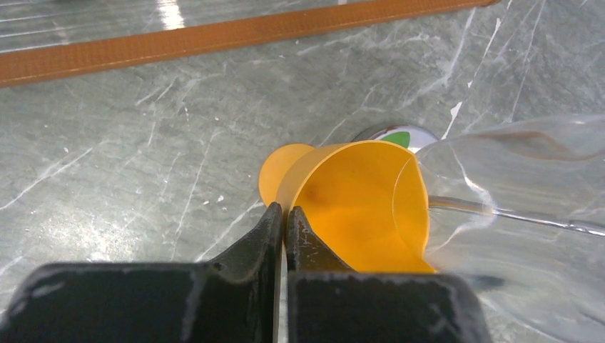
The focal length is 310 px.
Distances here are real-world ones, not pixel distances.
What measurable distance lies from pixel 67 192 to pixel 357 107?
0.27 metres

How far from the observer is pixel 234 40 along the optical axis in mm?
253

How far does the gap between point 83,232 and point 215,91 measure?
160mm

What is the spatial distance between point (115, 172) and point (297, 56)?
0.621 feet

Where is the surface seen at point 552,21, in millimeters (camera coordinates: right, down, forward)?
(322, -195, 390)

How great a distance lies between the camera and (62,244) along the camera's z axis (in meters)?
0.24

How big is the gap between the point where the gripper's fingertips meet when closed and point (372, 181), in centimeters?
6.2

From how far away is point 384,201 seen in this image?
0.19 metres

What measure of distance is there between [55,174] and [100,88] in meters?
0.08

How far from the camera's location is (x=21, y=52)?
21.0 cm

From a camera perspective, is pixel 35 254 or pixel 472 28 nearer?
pixel 35 254

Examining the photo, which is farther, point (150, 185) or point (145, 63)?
point (150, 185)

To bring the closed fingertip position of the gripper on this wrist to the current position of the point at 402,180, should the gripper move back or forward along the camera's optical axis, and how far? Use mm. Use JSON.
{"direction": "forward", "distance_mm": 20}

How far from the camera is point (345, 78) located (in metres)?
0.31

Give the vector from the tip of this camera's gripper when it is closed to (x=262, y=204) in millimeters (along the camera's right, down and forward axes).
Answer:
(-31, 12, 144)

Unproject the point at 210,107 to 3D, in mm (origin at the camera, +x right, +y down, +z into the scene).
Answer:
(-81, -58, 271)

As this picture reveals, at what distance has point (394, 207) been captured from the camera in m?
0.18

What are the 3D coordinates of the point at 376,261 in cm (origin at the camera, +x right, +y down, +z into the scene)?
(4.3, 5.1, 17.7)

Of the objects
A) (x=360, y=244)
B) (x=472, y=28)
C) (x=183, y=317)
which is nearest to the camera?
(x=183, y=317)

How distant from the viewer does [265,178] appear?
0.949 ft

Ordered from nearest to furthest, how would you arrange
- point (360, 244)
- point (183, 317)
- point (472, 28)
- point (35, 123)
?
point (183, 317) → point (360, 244) → point (35, 123) → point (472, 28)

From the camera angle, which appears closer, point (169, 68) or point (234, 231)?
point (169, 68)

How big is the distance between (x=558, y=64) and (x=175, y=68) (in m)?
0.47

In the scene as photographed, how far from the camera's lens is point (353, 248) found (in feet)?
0.62

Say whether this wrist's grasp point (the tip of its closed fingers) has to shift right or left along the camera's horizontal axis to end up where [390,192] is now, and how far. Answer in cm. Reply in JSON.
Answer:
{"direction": "right", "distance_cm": 5.8}

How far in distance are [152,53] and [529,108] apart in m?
0.44

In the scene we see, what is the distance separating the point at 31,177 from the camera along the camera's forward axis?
0.23 m
